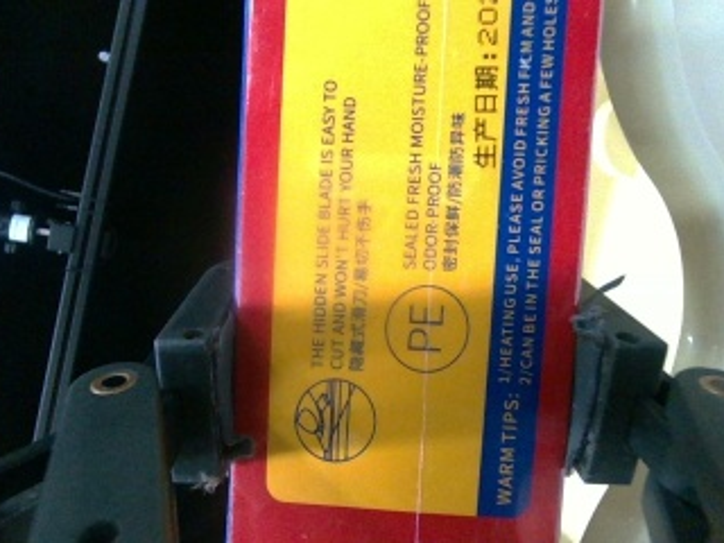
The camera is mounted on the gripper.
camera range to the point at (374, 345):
7.9 cm
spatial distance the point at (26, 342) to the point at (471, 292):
92.3 cm
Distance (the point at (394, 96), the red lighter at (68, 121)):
No red lighter in this image
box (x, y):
(412, 261)
